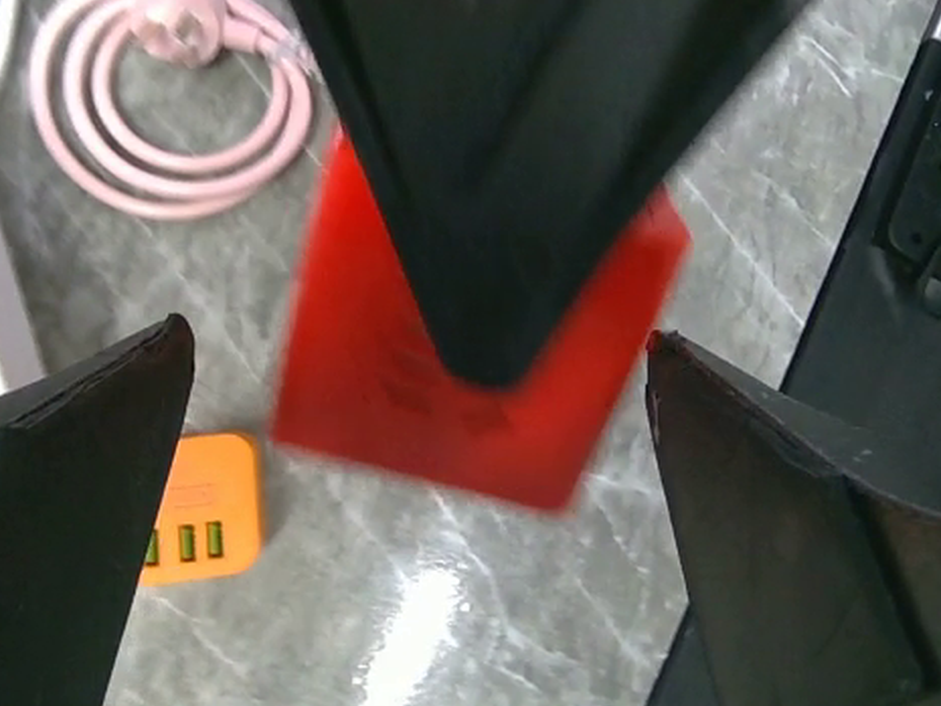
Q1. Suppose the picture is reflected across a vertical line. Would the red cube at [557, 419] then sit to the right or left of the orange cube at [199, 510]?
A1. Left.

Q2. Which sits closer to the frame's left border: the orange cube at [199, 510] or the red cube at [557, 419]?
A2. The orange cube.

